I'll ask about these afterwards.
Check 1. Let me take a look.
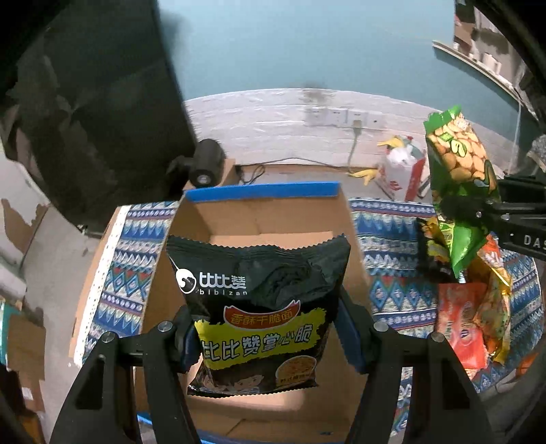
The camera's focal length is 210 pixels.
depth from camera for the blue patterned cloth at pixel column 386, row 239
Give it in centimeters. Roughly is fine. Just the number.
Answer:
32
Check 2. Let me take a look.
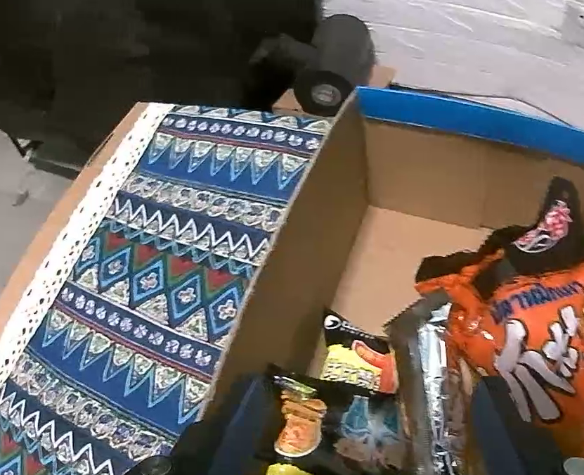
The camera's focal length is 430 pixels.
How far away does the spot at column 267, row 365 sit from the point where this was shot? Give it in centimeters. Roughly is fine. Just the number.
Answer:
20
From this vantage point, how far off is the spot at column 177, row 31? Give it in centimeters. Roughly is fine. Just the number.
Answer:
53
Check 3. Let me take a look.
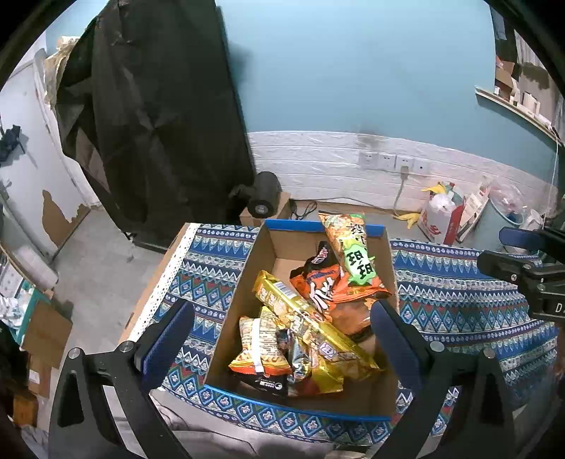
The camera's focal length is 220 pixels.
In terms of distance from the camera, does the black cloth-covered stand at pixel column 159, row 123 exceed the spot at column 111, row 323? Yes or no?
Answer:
no
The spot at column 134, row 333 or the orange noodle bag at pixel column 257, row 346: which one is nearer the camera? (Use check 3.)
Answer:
orange noodle bag at pixel column 257, row 346
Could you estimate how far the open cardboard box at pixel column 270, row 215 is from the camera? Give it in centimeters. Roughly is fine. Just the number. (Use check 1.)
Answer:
32
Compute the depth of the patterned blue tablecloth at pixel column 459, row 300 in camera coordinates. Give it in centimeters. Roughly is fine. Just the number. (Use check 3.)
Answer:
33
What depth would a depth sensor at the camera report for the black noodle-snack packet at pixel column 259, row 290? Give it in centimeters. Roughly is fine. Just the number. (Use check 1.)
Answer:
8
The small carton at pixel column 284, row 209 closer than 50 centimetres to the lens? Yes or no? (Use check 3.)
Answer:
no
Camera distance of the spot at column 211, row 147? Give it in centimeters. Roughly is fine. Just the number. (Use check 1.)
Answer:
84
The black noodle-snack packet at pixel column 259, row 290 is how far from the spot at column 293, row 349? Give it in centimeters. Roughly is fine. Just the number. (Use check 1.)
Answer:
4
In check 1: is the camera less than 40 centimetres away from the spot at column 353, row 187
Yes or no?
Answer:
no
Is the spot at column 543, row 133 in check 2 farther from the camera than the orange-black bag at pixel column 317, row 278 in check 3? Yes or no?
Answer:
no
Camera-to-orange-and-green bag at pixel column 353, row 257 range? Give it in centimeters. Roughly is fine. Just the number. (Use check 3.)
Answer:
29
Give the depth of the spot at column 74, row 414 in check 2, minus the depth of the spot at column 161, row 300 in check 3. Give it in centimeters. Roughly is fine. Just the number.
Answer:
-16
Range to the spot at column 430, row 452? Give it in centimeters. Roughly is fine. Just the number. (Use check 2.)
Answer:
16
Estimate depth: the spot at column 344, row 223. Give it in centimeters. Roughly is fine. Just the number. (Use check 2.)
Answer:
29
